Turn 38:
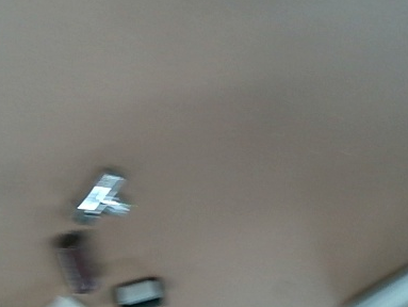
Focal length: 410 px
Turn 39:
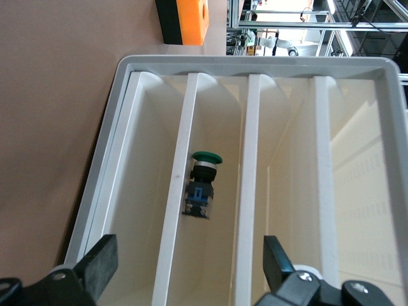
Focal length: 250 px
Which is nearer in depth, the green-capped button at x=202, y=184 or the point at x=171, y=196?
The point at x=171, y=196.
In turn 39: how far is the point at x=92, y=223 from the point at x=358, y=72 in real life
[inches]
11.9 in.
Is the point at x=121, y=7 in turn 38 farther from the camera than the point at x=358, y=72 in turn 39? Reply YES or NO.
YES.
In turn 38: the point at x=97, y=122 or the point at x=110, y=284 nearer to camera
The point at x=97, y=122.
